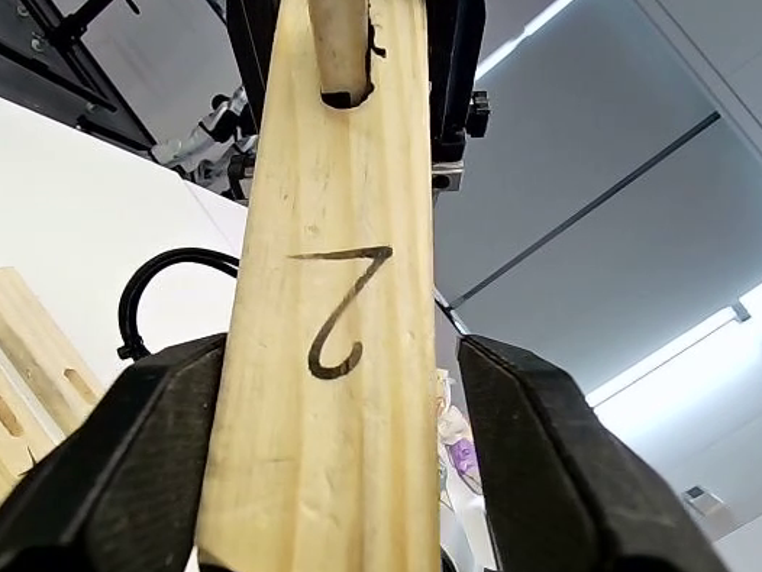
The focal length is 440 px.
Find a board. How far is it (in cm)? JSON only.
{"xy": [319, 495], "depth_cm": 7.6}
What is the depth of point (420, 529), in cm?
7.4
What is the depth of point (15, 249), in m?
0.383
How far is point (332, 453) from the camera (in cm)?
8.0
